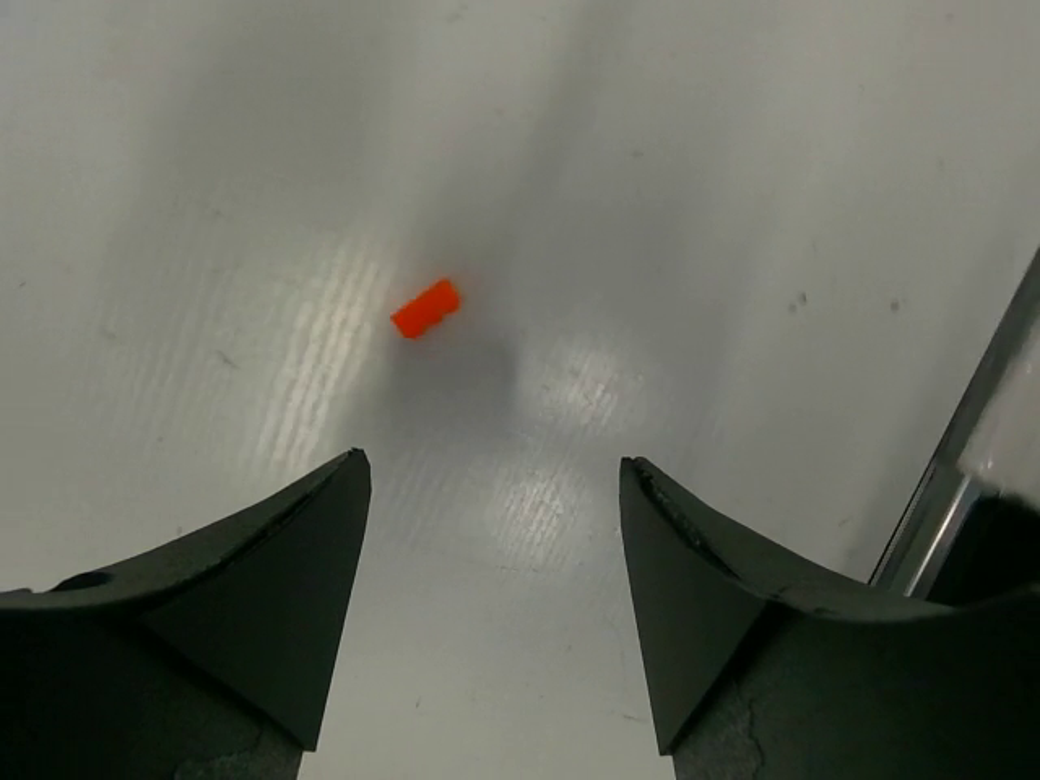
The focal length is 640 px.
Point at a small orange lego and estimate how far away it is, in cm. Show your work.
Position in the image: (439, 301)
Edge pixels: (398, 330), (455, 290)
Size in pixels = √((455 - 398)² + (330 - 290)²) = 70 px
Physical size ≈ 2.5 cm
Distance = focal length × physical size / size in pixels = 640 × 2.5 / 70 = 22.9 cm
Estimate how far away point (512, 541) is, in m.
0.25
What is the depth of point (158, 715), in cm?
6.6
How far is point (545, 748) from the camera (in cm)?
26.6
